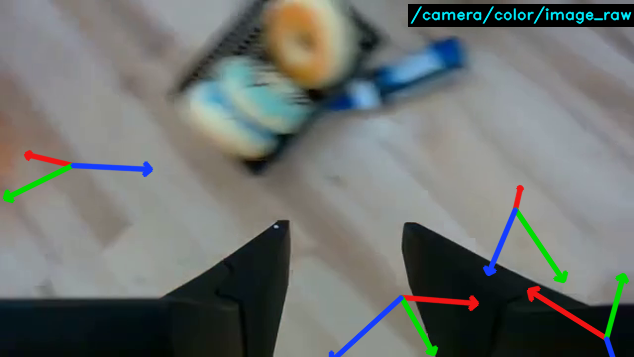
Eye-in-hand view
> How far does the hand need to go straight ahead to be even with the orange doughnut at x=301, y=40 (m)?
about 0.185 m
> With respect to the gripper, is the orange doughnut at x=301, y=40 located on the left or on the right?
left
